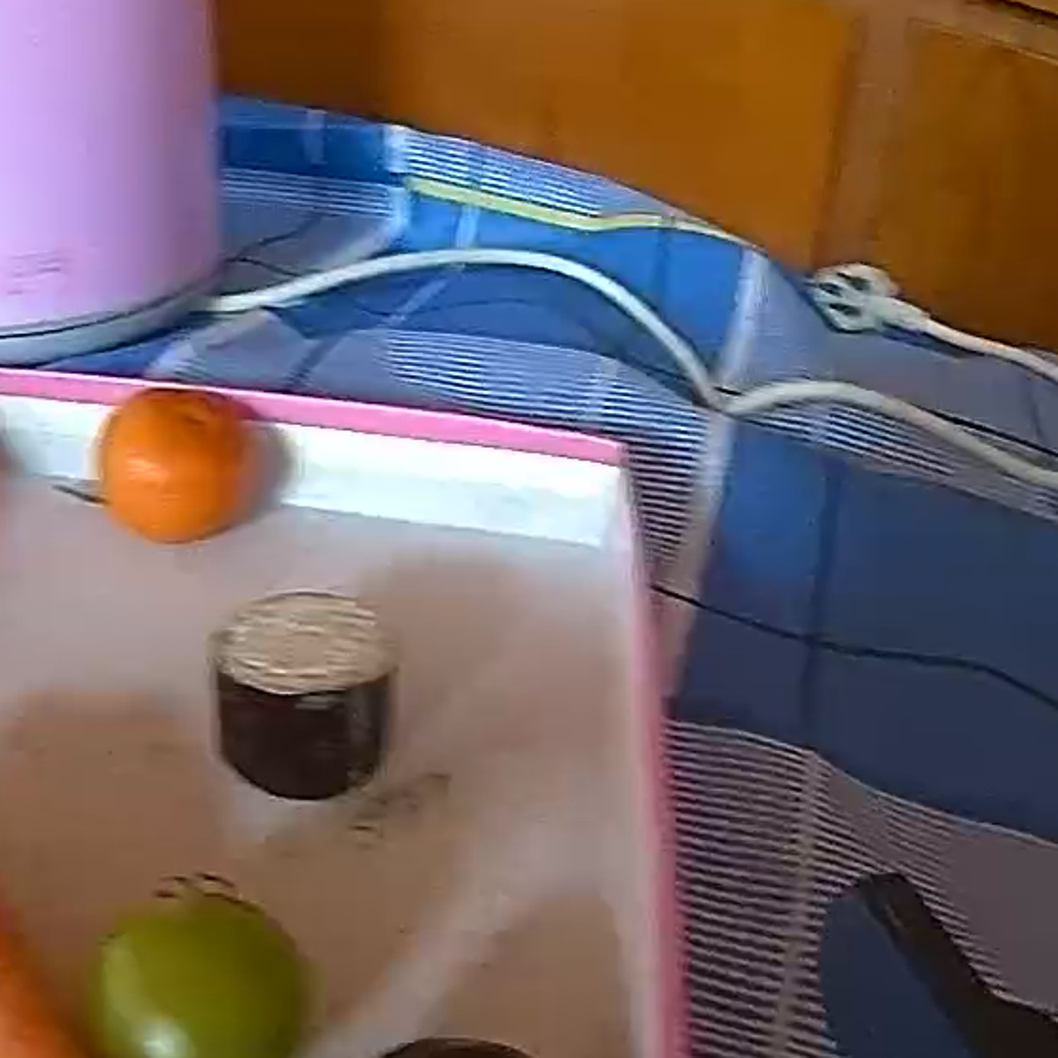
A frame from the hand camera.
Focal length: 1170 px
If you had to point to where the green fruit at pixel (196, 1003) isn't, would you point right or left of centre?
right
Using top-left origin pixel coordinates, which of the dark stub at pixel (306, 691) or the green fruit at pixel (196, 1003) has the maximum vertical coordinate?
the green fruit
